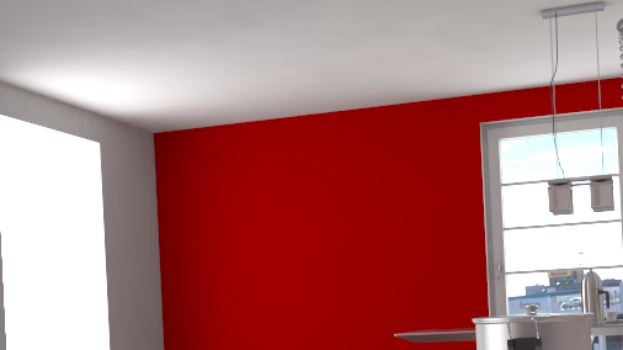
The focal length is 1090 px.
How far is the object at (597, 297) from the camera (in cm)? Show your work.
Edges: (593, 270), (595, 325)
Actual span ≈ 27.8 cm
Span in pixels = √((595 - 593)² + (325 - 270)²) = 55 px
Distance = focal length · actual span / span in pixels = 1090 · 27.8 / 55 = 550.9 cm
